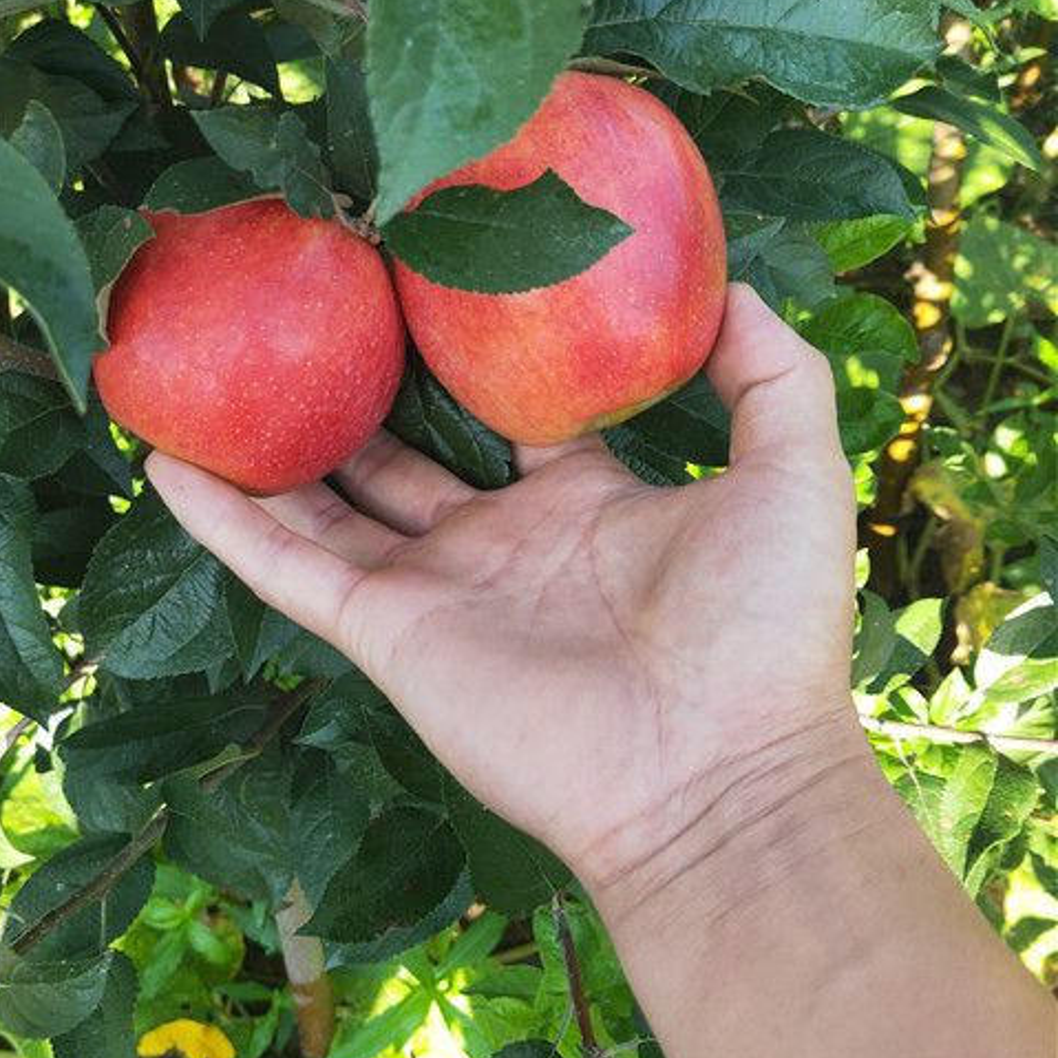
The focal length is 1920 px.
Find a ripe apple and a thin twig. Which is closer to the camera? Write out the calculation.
Ripe apple: pixel (599, 305), depth: about 47.4 cm
Thin twig: pixel (584, 1032), depth: about 59.2 cm
Compare the depths: 47.4 < 59.2
Answer: ripe apple
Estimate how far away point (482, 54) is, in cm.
36.4
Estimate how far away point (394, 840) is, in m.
0.62
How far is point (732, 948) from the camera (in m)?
0.50
